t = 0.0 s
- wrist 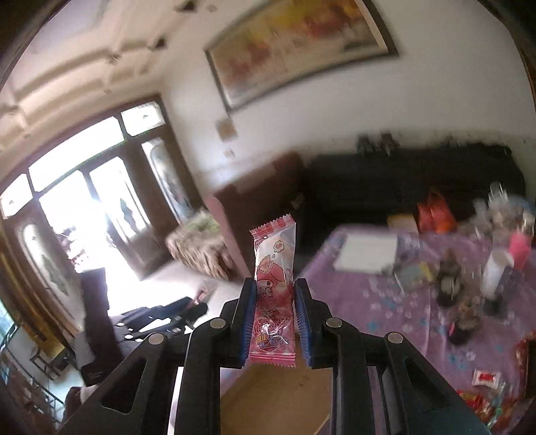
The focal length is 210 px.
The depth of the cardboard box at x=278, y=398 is 0.3 metres.
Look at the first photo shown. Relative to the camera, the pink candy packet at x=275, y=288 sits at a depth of 0.1 metres.
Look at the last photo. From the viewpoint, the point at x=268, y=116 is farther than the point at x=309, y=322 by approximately 1.8 metres.
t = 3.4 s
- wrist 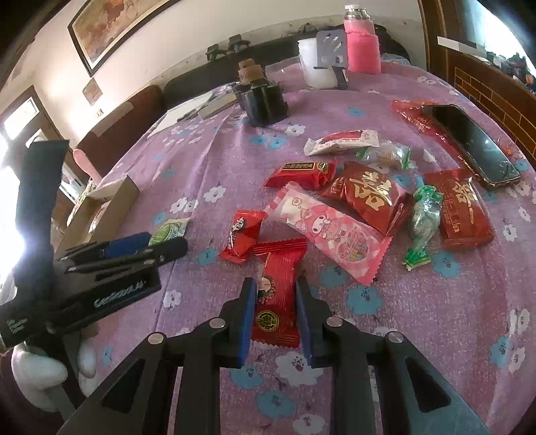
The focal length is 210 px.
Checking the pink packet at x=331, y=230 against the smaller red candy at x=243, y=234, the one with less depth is the pink packet.
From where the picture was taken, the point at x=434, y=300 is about 0.1 metres away.
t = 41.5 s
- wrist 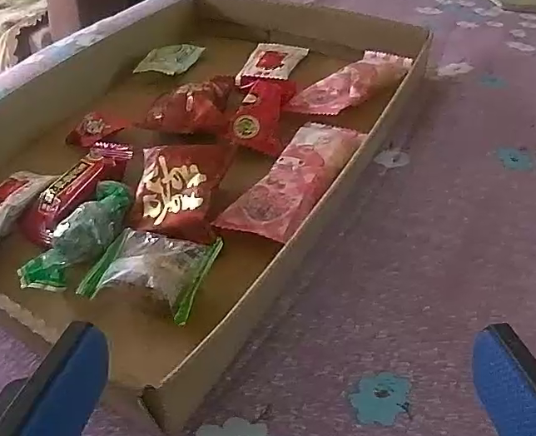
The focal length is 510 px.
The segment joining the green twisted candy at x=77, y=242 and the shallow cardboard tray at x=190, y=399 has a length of 0.1 metres.
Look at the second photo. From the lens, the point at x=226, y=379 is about 0.1 metres away.
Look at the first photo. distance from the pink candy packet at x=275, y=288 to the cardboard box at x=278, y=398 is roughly 0.4 metres
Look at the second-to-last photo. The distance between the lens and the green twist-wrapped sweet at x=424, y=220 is 0.1 metres.
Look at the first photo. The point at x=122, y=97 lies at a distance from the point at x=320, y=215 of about 3.4 metres.
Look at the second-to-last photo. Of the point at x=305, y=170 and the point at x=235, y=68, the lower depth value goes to the point at x=305, y=170.
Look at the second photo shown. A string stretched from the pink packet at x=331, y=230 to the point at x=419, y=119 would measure 0.2 metres.
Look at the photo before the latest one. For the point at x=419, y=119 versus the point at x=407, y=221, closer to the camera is the point at x=407, y=221.
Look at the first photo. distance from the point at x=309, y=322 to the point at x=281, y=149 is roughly 2.1 metres
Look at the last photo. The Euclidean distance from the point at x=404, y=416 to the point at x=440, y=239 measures 0.1 metres.
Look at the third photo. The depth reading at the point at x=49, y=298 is 0.2 metres.
